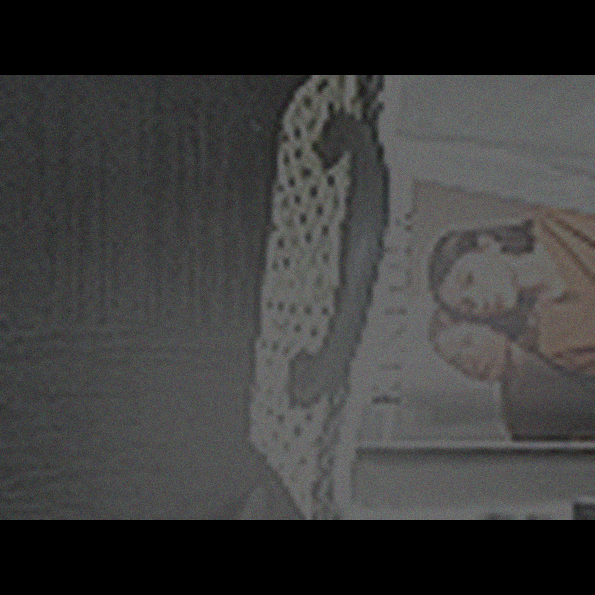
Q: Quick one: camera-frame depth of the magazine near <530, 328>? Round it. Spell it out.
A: Thirty-four centimetres
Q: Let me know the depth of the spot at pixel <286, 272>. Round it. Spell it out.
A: Thirty-four centimetres
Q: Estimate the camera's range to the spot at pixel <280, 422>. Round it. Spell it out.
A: Thirty-one centimetres
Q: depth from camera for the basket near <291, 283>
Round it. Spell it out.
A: Thirty-three centimetres
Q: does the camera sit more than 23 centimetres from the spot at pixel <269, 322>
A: Yes
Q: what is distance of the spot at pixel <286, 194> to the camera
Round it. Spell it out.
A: Thirty-six centimetres
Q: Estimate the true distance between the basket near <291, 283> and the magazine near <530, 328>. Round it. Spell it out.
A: Seventeen centimetres
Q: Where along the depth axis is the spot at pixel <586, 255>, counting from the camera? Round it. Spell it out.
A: Thirty-six centimetres
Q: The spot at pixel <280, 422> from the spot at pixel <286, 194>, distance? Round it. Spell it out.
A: Sixteen centimetres
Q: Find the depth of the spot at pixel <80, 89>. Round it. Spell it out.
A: Thirty-five centimetres
